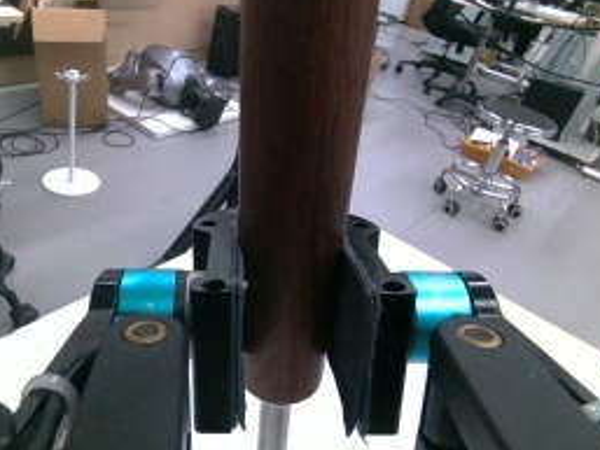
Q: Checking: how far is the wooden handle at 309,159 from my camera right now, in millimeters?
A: 82 millimeters
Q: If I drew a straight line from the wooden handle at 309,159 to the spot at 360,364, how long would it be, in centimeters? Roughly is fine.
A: 3 centimeters
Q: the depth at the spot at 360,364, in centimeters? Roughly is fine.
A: 8 centimeters
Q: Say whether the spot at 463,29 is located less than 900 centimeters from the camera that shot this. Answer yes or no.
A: yes
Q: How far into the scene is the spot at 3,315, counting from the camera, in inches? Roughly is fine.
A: 48 inches
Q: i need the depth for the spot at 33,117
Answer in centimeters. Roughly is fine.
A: 221 centimeters
